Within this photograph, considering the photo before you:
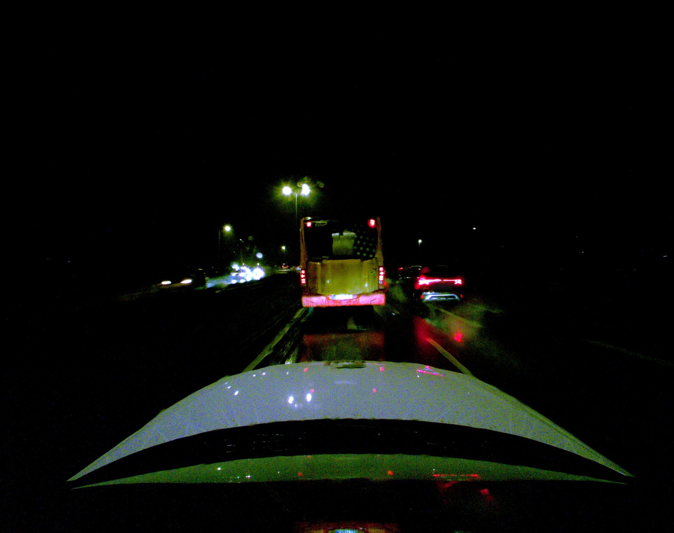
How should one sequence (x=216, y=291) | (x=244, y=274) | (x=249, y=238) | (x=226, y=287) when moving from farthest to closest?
(x=249, y=238)
(x=244, y=274)
(x=226, y=287)
(x=216, y=291)

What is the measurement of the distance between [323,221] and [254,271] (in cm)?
4623

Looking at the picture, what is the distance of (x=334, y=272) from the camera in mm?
7257

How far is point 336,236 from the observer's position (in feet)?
23.9

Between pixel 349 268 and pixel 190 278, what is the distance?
16.5 metres

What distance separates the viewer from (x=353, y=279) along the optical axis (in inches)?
285

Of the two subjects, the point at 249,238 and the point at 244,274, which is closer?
the point at 244,274

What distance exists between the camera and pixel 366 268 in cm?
728

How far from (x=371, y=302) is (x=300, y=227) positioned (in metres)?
2.97

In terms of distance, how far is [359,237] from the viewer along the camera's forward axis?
7269 mm

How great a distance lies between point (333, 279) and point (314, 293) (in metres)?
0.70

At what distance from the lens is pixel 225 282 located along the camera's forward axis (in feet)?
33.0

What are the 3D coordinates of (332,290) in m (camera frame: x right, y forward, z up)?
(-0.27, 7.23, -0.73)

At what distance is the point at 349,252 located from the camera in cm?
728

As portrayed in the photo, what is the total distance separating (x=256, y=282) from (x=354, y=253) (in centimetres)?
677

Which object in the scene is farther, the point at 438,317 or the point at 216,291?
the point at 216,291

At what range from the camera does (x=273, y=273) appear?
18041 millimetres

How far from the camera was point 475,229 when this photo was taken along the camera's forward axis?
99.7 feet

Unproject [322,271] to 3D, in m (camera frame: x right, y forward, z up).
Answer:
(-0.55, 7.26, -0.17)

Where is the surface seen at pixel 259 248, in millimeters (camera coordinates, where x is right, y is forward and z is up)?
(-17998, 55477, 3530)

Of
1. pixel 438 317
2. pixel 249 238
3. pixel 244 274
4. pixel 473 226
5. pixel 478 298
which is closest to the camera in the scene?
pixel 478 298

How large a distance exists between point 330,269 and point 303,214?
176cm
